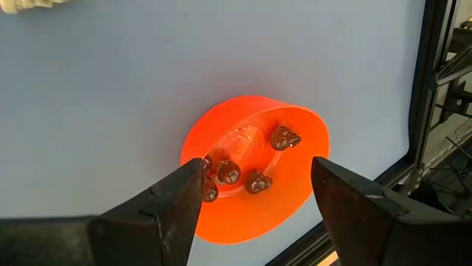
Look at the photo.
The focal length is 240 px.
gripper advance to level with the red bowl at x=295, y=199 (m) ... 0.08
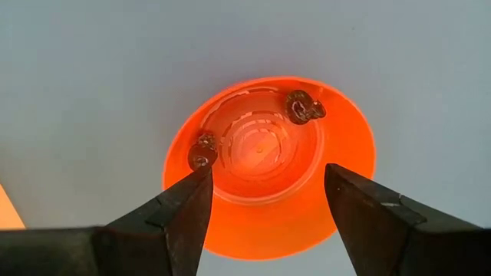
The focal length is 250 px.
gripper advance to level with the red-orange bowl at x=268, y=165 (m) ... 0.07
